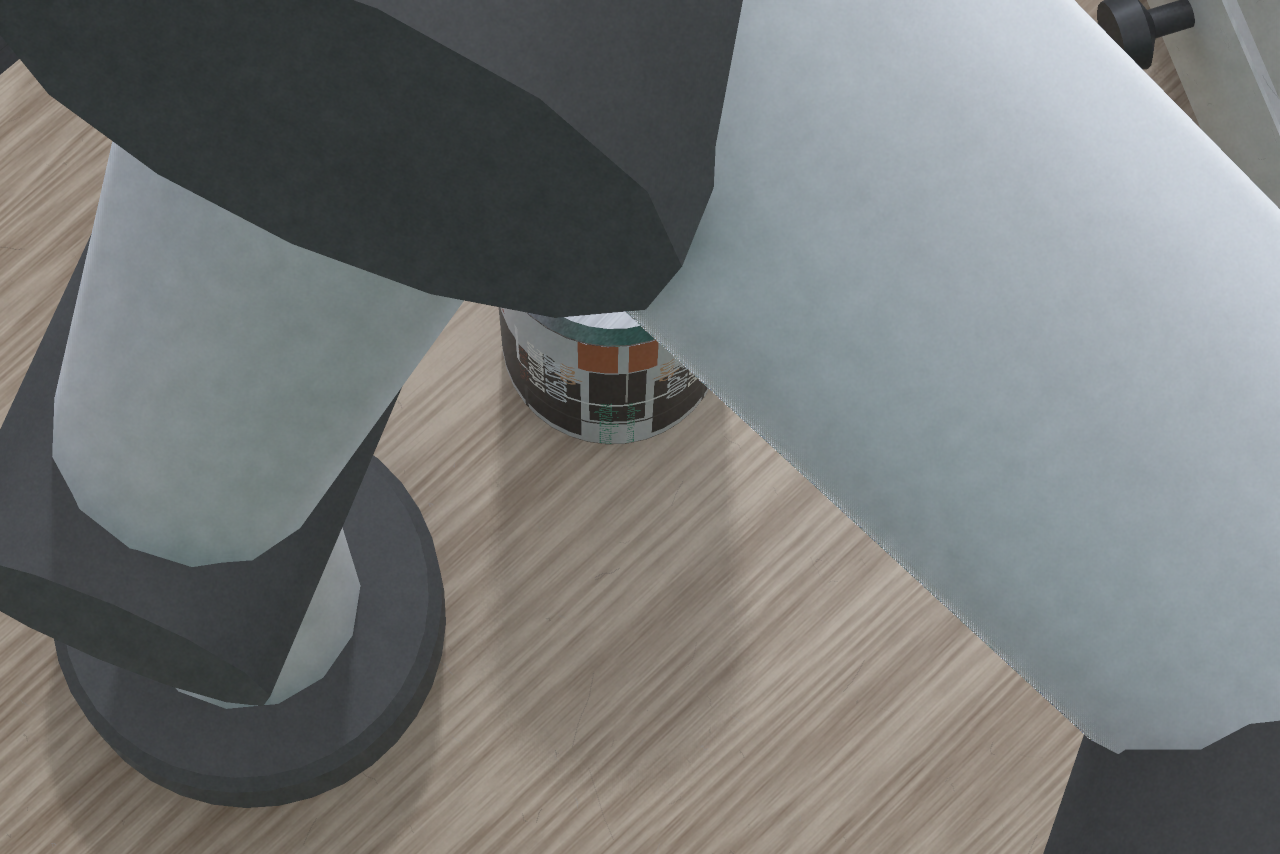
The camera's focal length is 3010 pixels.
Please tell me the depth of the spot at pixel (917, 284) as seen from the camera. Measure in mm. 381 mm
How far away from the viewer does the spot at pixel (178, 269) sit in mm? 524 mm
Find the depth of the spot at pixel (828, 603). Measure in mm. 992 mm
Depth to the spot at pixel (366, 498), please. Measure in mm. 965 mm
